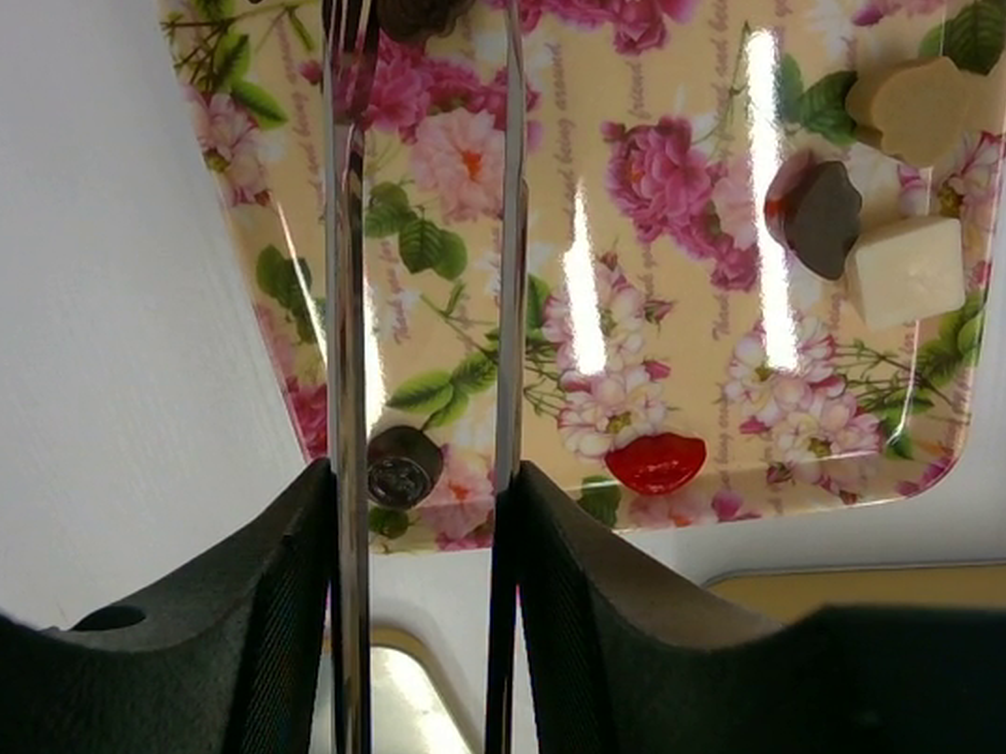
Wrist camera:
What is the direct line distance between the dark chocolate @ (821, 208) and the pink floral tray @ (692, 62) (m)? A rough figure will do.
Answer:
Around 0.05m.
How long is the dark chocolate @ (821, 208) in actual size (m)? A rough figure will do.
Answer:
Around 0.03m.
